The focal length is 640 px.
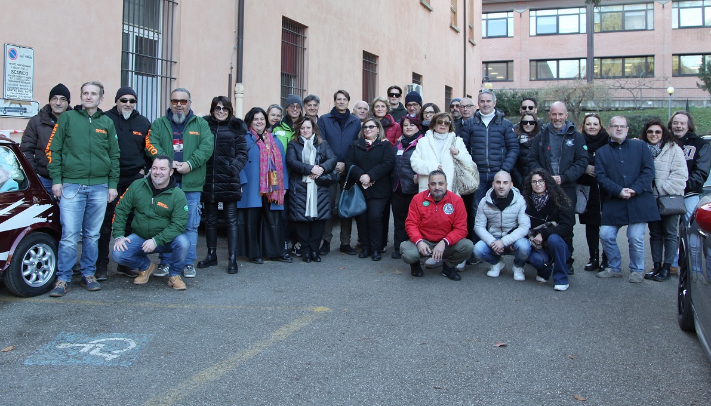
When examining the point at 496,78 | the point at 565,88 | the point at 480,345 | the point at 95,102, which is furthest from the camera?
the point at 496,78

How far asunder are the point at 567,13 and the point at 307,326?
4566cm

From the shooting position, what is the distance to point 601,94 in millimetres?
37938

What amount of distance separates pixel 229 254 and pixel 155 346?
269 centimetres

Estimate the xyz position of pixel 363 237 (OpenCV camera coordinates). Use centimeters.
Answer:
(11, 45, 831)

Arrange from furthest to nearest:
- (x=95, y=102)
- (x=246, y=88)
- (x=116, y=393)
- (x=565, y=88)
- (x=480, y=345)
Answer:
1. (x=565, y=88)
2. (x=246, y=88)
3. (x=95, y=102)
4. (x=480, y=345)
5. (x=116, y=393)

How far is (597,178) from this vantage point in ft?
23.6

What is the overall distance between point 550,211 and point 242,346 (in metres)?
3.88

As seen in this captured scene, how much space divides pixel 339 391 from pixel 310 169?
4241 millimetres

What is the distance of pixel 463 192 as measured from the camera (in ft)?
25.3

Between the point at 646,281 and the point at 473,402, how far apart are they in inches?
167

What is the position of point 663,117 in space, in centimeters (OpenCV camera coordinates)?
(1801, -497, 3759)

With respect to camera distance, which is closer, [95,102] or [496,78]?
[95,102]

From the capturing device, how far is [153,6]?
9734 mm

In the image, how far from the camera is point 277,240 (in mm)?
7809

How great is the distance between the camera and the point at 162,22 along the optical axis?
9844 millimetres

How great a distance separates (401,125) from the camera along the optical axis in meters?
8.66

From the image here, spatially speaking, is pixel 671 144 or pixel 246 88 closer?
pixel 671 144

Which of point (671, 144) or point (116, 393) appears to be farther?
point (671, 144)

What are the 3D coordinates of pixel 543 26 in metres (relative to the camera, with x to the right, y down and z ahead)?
(13.54, -12.70, 46.31)

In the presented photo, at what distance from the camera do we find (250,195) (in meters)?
7.49

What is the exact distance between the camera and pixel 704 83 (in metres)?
37.8

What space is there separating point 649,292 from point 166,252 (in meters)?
4.93
